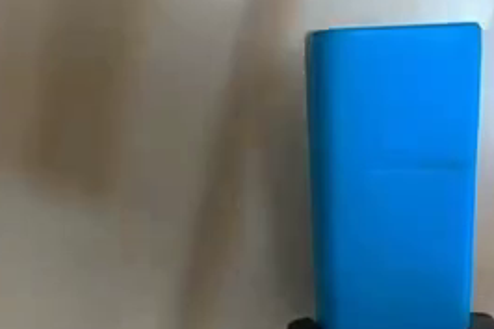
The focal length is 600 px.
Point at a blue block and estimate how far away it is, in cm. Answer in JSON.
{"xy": [392, 75], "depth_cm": 8.3}
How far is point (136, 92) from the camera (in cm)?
10.5
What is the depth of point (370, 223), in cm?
8.8
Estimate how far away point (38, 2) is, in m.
0.102
